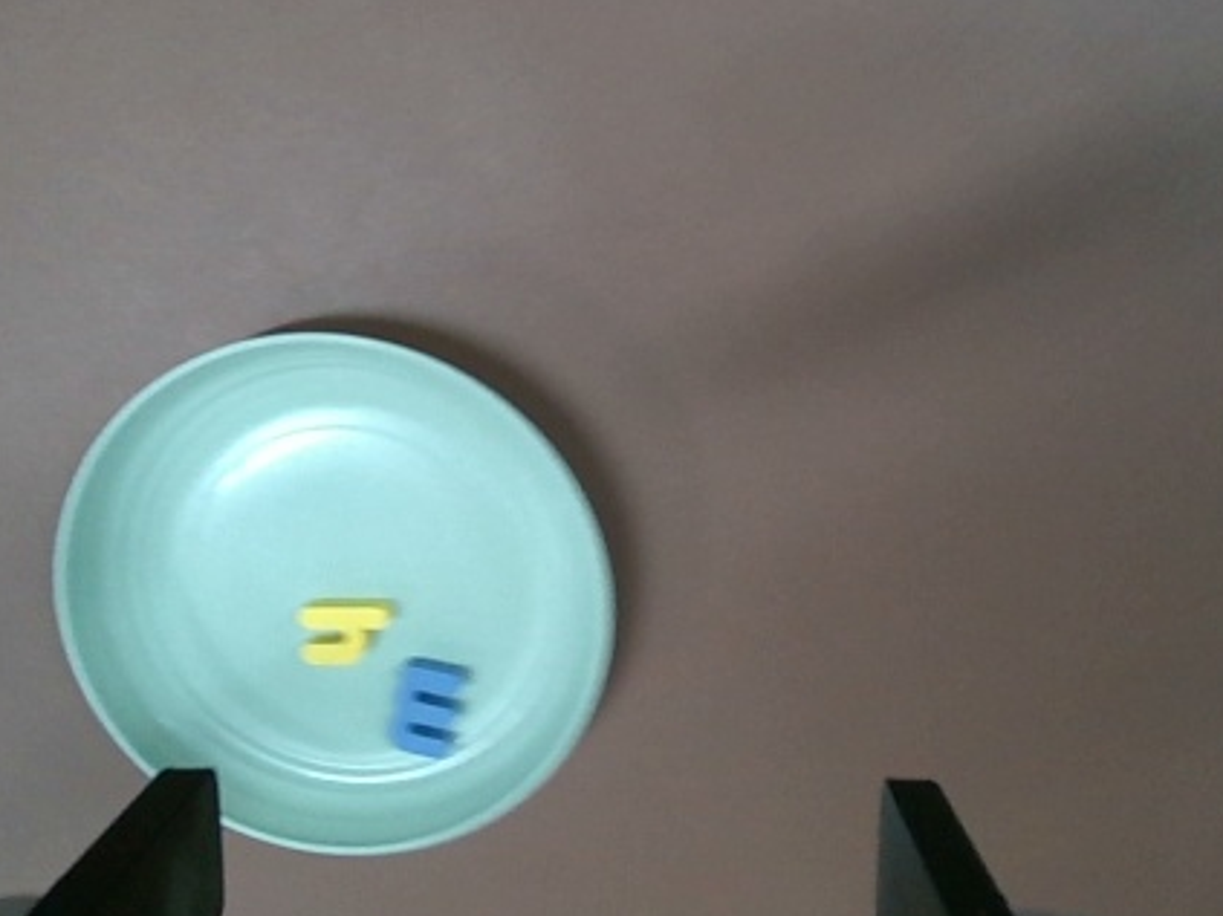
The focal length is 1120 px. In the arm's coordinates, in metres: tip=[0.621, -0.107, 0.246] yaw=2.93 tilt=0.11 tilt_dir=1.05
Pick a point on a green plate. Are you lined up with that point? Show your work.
Green plate: at (270, 489)
Where the gripper would land: (619, 449)
Offset right in the picture ≈ -0.129 m
Offset up in the picture ≈ -0.013 m
Picture right, in the arm's axes = (cos(yaw), sin(yaw)) = (cos(2.93), sin(2.93)) = (-0.978, 0.210)
Picture up, in the arm's axes = (-sin(yaw), cos(yaw)) = (-0.210, -0.978)
Move = offset right × picture right + offset up × picture up = -0.129 × (-0.978, 0.210) + (-0.013) × (-0.210, -0.978) = (0.129, -0.014) m
Goal = tip + move = (0.621, -0.107) + (0.129, -0.014) = (0.750, -0.121) m
Distance to move = √(0.129² + (-0.014)²) = 0.130 m
Lined up (within 0.02 m)? 0.130 ≥ 0.02, so no
